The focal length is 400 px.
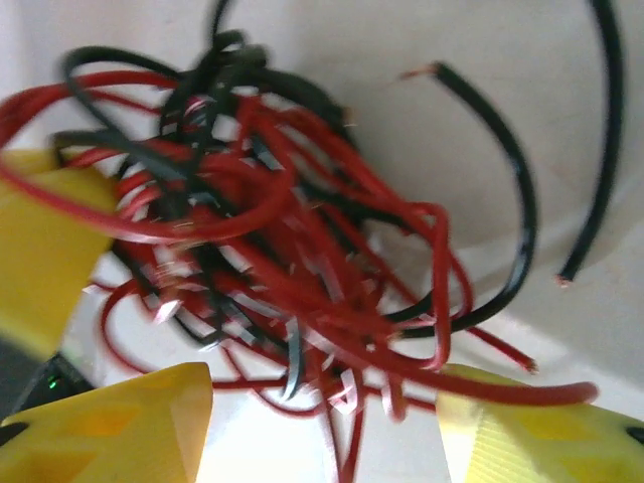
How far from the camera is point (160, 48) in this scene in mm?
163

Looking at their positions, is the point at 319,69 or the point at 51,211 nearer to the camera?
the point at 51,211

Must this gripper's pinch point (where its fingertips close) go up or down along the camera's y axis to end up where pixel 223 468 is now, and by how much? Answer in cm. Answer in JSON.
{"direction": "down", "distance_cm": 10.3}

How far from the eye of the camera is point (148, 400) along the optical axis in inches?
2.82

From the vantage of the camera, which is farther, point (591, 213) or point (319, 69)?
point (319, 69)

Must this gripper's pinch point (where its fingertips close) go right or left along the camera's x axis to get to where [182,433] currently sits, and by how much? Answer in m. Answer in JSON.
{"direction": "left", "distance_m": 0.028}

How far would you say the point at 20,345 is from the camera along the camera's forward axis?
83mm

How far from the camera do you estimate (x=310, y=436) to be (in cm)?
17.5

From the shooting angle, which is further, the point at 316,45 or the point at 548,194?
the point at 316,45

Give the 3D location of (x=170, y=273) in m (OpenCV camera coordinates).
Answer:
(-0.037, 0.008, 0.098)

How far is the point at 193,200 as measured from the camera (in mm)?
85

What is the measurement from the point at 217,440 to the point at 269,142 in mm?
202

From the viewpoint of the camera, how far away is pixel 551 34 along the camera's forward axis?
84mm

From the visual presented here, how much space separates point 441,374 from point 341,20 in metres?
0.10

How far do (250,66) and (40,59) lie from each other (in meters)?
0.21

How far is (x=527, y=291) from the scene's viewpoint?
10.2 cm

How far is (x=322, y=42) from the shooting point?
0.12m

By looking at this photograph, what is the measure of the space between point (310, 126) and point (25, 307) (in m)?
0.08

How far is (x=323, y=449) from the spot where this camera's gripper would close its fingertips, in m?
0.10

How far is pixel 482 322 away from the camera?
0.10 meters

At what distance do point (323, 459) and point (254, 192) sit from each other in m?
0.14

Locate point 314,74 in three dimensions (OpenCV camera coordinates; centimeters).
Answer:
(-0.2, -5.2, 12.2)

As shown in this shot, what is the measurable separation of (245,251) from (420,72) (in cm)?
6.4

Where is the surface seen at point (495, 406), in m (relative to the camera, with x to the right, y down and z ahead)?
(0.032, 0.030, 0.071)

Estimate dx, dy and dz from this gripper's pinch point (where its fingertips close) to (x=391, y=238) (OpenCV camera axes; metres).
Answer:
(0.021, -0.034, 0.027)
